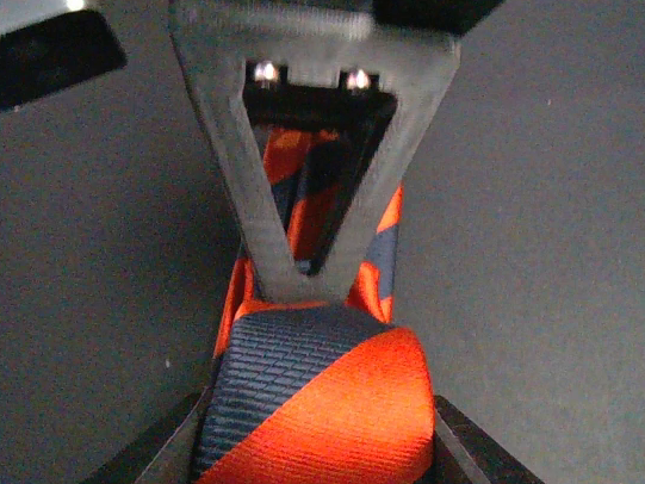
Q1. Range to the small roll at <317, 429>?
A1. 0.077 m

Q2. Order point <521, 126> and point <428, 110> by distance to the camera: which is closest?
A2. point <428, 110>

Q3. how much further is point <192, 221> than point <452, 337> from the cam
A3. 0.025 m

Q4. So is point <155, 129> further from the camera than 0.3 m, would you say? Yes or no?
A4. no

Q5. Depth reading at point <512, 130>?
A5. 0.193 m

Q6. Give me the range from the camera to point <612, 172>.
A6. 0.181 m

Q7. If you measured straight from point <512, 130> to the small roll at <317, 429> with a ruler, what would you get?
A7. 0.159 m

